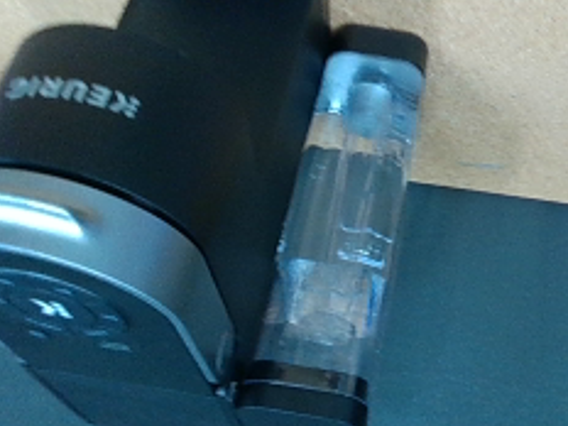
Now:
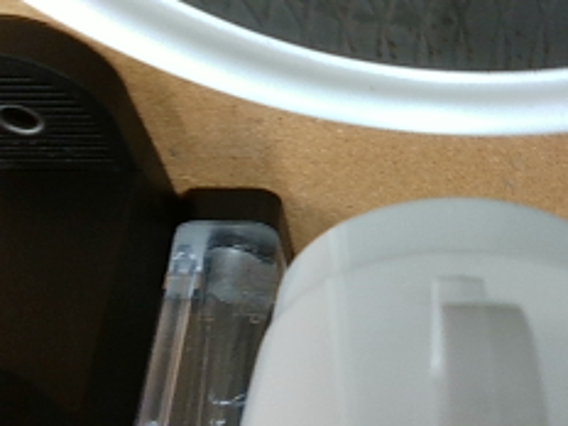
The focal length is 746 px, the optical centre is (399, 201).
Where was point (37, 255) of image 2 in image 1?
[219, 38]
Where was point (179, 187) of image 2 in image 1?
[336, 20]
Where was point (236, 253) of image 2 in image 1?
[381, 90]
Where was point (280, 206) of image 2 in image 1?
[426, 55]
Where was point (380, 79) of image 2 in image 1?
out of view
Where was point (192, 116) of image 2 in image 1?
out of view
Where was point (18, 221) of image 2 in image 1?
[201, 6]
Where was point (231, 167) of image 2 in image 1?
[391, 3]
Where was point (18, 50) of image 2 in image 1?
out of view
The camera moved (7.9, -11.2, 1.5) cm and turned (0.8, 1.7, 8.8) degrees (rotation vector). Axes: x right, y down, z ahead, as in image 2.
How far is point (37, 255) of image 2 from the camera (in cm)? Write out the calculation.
Match in image 1: (219, 38)
Lens distortion: small
Corrected for the turn = (219, 38) rotated by (-0.8, -1.7, -8.8) degrees = (174, 79)
Disparity in y = 79 - 255 = -176 px
Pixels from centre = 79 - 201 = -122 px
Depth = (focal length * move down - pixels from centre * move ahead) / disparity = (746 * (-11.2) - (-122) * 1.5) / (-176) = (-8355.2 - (-183)) / (-176) = -8172.2 / (-176) = 46.4 cm
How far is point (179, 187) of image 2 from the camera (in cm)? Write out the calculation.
Match in image 1: (336, 20)
Lens distortion: small
Corrected for the turn = (336, 20) rotated by (-0.8, -1.7, -8.8) degrees = (288, 44)
Disparity in y = 44 - 187 = -143 px
Pixels from centre = 44 - 201 = -157 px
Depth = (focal length * move down - pixels from centre * move ahead) / disparity = (746 * (-11.2) - (-157) * 1.5) / (-143) = (-8355.2 - (-235.5)) / (-143) = -8119.7 / (-143) = 56.8 cm
